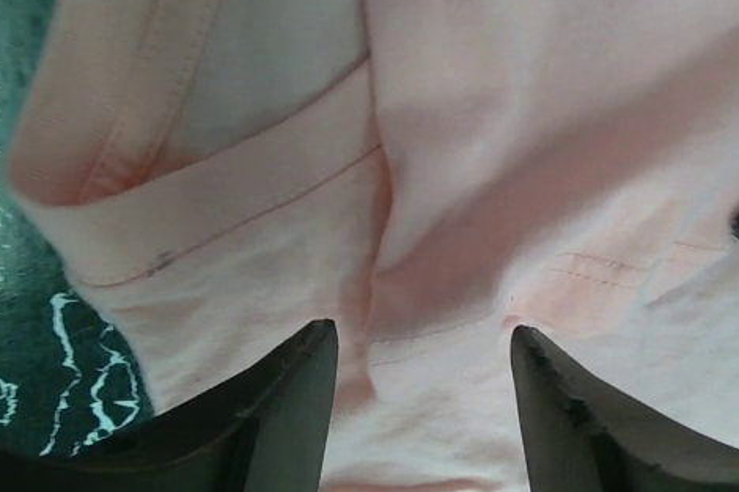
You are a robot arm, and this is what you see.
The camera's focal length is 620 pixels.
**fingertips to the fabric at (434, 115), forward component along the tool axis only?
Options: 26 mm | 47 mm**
47 mm

